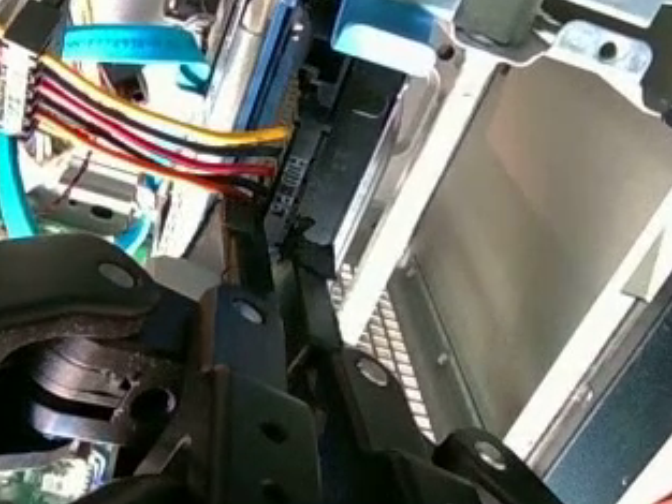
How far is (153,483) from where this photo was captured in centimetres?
8.5

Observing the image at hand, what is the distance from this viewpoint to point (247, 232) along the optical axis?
15.5 centimetres

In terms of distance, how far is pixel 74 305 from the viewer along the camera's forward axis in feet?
0.321

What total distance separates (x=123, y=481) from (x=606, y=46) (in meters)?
0.111

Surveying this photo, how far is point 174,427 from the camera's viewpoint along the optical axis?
0.336ft

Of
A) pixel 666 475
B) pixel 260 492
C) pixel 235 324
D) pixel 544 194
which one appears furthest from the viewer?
pixel 666 475

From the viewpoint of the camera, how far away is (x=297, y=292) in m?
0.150

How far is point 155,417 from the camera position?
113 mm

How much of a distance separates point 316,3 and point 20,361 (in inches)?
3.36

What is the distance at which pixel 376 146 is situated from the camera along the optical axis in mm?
162

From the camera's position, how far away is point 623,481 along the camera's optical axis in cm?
18.2

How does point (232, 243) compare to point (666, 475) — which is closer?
point (232, 243)

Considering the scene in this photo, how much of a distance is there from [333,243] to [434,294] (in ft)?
0.460

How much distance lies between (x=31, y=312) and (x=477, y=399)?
18.4cm

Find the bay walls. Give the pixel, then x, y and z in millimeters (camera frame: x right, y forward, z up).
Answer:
[537, 224], at (56, 252, 7)

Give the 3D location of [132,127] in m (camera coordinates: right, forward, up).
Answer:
(-0.036, 0.149, 0.022)

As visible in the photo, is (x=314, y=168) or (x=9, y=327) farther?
(x=314, y=168)

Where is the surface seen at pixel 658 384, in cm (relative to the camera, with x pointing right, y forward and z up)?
(6.1, 17.0, -2.6)
